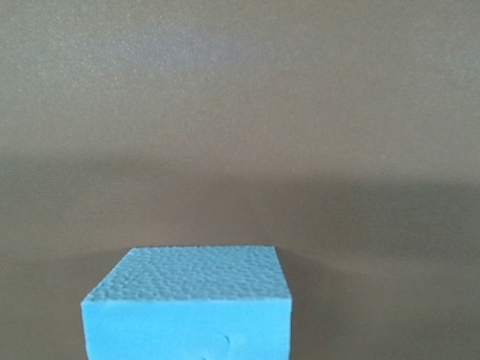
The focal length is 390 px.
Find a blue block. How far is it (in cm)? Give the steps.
Location: (187, 324)
Edge pixels: (89, 356), (288, 356)
Size in pixels = 288 - 89 = 199 px
Actual size ≈ 5.8 cm
Depth = focal length · actual size / size in pixels = 390 · 5.8 / 199 = 11.4 cm
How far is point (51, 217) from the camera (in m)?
0.17
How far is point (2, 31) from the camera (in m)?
0.15
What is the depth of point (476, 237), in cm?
15.5
